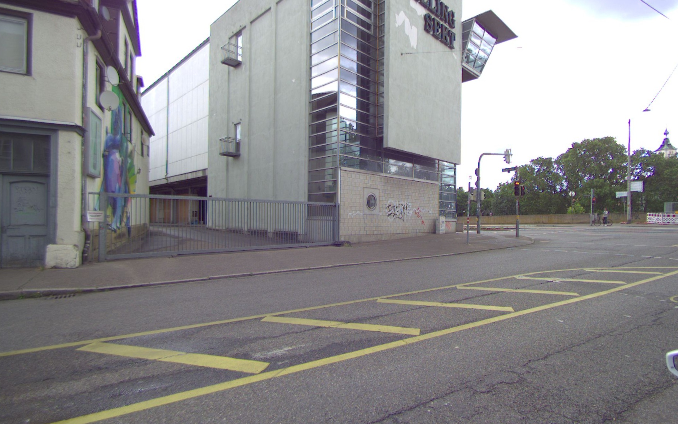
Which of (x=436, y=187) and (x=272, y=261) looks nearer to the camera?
(x=272, y=261)

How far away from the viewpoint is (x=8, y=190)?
9.14 metres

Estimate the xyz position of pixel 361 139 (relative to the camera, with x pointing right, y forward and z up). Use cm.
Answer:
(126, 2005, 392)

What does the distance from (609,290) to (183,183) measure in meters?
40.9

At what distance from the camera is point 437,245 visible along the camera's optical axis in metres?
15.8

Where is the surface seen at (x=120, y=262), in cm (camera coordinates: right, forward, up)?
(-623, 1012, -137)

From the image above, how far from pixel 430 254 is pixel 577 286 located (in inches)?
251

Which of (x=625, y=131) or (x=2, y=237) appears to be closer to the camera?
(x=2, y=237)

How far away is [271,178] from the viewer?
21230mm

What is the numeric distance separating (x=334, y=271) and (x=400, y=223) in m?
12.7

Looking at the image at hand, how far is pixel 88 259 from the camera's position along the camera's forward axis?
10197mm

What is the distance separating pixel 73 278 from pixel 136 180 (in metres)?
13.5

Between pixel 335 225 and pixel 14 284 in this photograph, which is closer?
pixel 14 284

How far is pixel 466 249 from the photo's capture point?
1485 cm

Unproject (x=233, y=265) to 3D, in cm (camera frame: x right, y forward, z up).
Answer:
(-299, 1014, -147)

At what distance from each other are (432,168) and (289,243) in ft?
41.8

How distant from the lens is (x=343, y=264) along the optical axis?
10.8 meters

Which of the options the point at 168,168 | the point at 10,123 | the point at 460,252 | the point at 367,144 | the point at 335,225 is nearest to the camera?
the point at 10,123

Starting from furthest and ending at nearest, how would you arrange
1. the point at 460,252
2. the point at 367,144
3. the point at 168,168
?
the point at 168,168
the point at 367,144
the point at 460,252

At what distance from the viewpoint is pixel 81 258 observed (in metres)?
9.87

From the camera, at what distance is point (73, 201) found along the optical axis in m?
9.61

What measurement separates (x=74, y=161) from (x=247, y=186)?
45.3ft

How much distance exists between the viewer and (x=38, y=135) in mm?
9382
